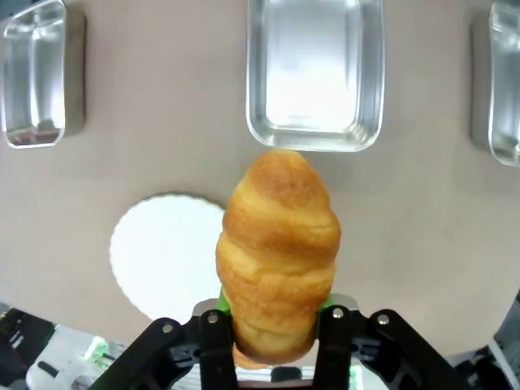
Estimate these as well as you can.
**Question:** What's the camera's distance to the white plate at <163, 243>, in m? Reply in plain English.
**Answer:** The distance between the lens and the white plate at <163, 243> is 0.369 m.

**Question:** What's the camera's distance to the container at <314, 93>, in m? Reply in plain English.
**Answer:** The distance between the lens and the container at <314, 93> is 0.298 m.

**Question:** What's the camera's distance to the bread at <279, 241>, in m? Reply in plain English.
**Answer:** The distance between the lens and the bread at <279, 241> is 0.096 m.

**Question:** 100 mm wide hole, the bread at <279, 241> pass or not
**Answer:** yep

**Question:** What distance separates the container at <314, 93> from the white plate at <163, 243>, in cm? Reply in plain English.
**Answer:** The distance separating the container at <314, 93> and the white plate at <163, 243> is roughly 26.2 cm.

